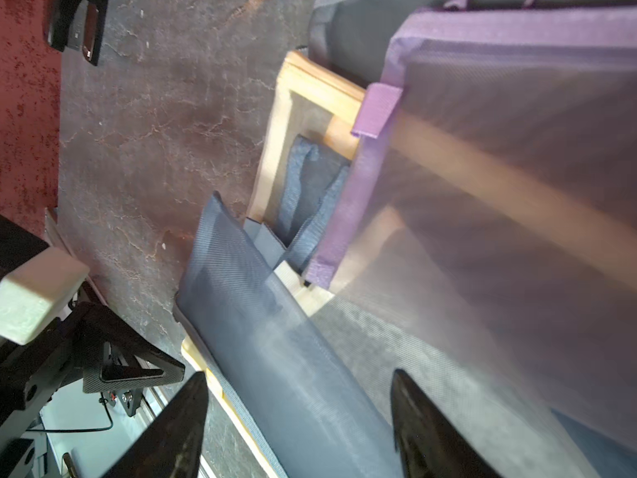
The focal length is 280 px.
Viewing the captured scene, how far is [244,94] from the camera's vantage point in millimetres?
193

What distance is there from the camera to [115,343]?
0.193 m

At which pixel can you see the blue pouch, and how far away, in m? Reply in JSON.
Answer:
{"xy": [267, 333], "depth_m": 0.164}

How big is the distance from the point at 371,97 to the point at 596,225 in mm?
88

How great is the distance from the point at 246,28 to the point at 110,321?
0.221 meters

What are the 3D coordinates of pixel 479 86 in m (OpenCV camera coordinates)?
(0.060, -0.054, 0.110)

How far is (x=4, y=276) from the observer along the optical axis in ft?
0.342

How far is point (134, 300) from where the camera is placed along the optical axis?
32.1cm

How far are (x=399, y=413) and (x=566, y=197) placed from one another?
0.088 metres

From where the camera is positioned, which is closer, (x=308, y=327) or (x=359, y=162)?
(x=359, y=162)

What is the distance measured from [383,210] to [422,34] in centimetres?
6.7

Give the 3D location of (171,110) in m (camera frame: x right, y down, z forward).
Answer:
(-0.135, -0.109, 0.241)

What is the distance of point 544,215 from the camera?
10.5 centimetres

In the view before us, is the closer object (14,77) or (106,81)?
(106,81)

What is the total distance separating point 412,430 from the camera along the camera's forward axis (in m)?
0.083

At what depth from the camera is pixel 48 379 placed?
6.37 inches

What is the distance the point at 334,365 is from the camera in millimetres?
148

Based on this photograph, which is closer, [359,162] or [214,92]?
[359,162]
